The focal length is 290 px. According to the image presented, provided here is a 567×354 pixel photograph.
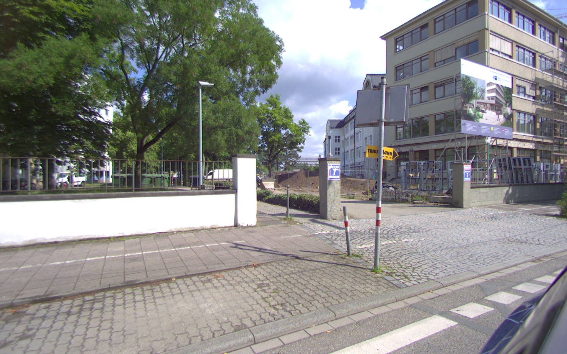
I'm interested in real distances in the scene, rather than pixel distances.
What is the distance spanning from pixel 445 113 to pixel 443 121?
5083 millimetres

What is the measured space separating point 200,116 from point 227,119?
2.91 m

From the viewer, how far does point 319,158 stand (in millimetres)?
9659

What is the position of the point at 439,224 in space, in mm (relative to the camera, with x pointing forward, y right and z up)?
(8876, 4832, -1497)

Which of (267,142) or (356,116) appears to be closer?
(356,116)

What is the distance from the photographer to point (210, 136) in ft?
66.4

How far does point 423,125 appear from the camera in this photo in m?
43.9

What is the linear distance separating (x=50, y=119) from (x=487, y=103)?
20.3m

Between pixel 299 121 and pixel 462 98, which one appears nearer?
pixel 462 98

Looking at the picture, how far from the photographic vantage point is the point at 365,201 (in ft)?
52.2

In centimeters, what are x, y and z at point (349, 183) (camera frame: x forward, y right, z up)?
(3269, 779, -100)

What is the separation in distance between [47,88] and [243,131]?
8864mm

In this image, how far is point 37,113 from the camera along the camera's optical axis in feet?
48.0

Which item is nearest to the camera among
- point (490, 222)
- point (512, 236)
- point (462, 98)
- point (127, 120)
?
point (512, 236)

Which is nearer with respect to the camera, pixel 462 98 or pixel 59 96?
pixel 59 96

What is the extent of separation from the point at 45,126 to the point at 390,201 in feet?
54.5

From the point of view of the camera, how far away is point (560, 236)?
7.66 metres

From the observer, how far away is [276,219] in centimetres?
878

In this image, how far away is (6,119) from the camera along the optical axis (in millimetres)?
11758

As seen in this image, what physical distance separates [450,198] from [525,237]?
7.32 meters

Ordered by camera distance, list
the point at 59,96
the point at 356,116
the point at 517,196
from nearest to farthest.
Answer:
the point at 356,116 → the point at 59,96 → the point at 517,196

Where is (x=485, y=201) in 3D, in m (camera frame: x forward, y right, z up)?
(13.88, 9.75, -1.25)

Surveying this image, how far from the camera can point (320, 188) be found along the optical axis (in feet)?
31.7
